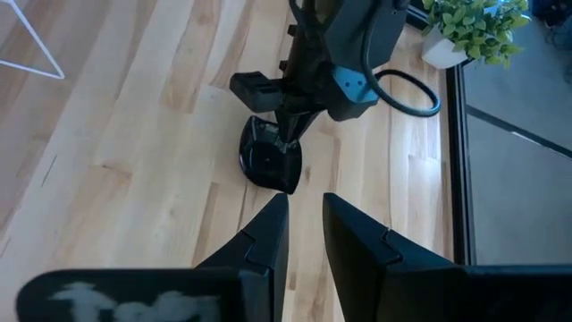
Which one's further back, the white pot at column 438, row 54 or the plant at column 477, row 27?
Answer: the white pot
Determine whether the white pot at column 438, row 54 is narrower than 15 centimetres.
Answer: yep
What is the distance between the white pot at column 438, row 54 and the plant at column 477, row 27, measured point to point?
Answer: 87 millimetres
